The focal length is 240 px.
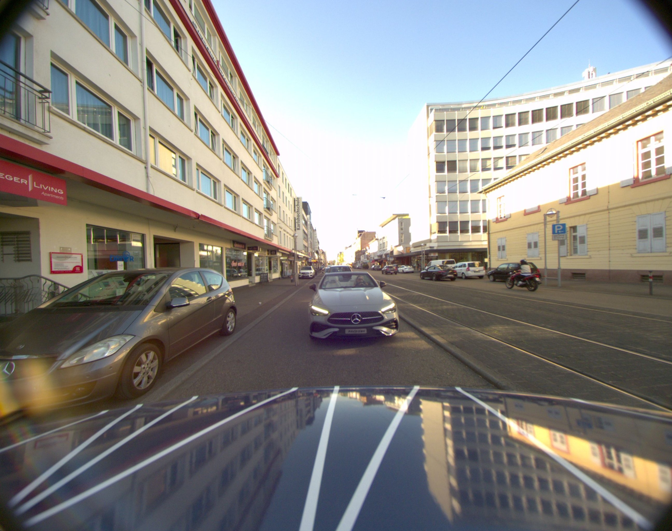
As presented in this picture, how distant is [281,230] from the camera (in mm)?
31492

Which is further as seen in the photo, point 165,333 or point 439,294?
point 439,294

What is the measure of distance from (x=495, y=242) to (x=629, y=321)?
2025 centimetres

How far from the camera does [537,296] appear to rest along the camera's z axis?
11.0m

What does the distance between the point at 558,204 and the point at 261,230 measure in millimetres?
23787

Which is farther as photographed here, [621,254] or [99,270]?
[621,254]

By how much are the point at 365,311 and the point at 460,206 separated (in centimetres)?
3916

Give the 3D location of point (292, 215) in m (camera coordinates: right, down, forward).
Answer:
(-7.73, -9.01, 40.49)

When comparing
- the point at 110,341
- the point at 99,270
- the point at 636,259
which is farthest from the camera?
the point at 636,259

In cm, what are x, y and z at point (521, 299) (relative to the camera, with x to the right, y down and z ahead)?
(746, 128, 957)

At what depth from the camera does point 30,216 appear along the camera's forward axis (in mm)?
5097

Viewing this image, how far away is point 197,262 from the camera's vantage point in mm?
11513

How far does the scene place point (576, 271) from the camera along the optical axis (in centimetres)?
1590

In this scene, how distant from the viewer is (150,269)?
845cm

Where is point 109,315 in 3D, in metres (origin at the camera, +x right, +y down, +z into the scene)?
(-3.00, 0.63, 3.11)

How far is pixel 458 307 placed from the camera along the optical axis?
8.31 meters

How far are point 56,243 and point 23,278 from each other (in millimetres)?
935

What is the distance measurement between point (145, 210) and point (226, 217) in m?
8.33

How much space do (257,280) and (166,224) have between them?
12155mm

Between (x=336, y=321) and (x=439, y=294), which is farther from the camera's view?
(x=439, y=294)

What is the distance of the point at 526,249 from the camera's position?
20.0m

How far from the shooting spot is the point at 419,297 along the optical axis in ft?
36.1

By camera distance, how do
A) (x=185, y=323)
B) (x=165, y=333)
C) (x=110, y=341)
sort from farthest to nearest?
(x=185, y=323), (x=165, y=333), (x=110, y=341)
